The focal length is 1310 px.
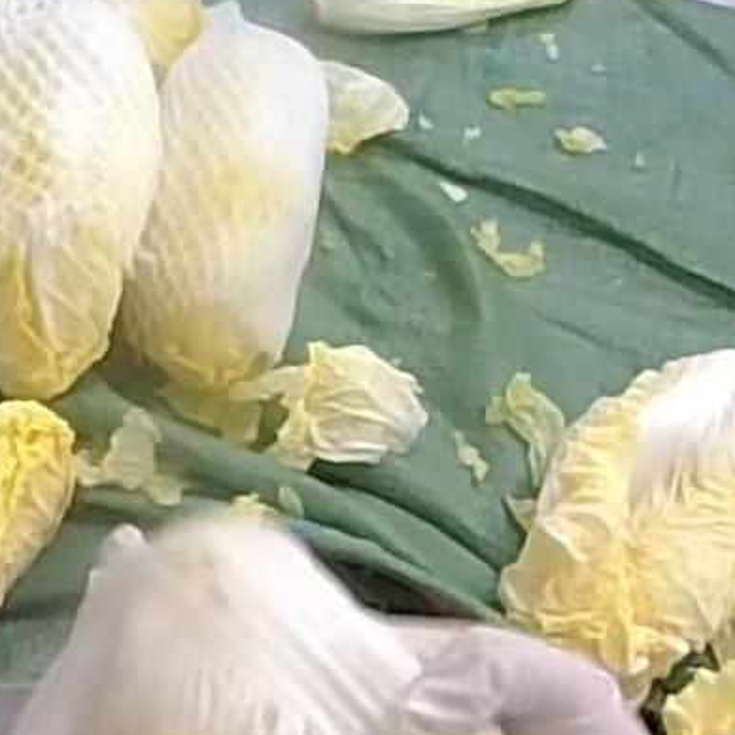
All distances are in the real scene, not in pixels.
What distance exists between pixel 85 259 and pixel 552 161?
341mm

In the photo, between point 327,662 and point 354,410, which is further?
point 354,410

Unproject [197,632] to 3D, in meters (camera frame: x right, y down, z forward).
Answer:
(-0.048, 0.074, 0.368)

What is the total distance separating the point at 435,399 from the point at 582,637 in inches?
7.37

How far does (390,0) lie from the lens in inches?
34.66

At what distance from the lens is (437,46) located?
0.91 metres

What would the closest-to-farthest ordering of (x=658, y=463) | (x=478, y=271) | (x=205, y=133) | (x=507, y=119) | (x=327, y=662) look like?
(x=327, y=662) < (x=658, y=463) < (x=205, y=133) < (x=478, y=271) < (x=507, y=119)

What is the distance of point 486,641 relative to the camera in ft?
1.14

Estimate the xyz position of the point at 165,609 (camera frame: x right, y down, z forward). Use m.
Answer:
(-0.059, 0.070, 0.379)

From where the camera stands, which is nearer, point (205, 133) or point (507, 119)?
point (205, 133)

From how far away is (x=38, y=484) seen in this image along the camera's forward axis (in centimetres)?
59.1

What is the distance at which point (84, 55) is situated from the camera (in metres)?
0.69

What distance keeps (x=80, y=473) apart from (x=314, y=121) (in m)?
0.24

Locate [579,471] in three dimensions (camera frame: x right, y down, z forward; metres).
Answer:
(0.096, 0.047, 0.611)

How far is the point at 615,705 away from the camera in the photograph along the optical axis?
0.35 metres

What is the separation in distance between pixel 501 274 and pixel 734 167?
18.6 cm

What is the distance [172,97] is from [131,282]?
0.13 meters

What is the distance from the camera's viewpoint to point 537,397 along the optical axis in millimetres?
711

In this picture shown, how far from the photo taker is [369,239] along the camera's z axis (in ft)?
2.56

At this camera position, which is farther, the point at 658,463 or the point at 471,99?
the point at 471,99

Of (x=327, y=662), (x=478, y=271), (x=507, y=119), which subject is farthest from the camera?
(x=507, y=119)

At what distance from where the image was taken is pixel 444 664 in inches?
13.45

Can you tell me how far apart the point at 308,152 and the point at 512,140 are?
0.601 ft
